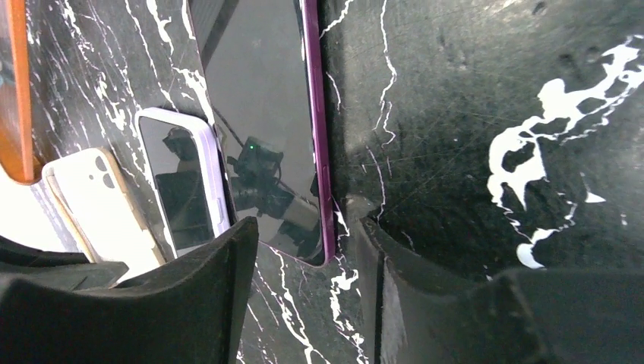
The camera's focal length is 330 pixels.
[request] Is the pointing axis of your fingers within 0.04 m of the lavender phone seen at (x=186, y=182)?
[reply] No
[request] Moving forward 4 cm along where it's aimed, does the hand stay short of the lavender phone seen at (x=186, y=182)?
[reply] Yes
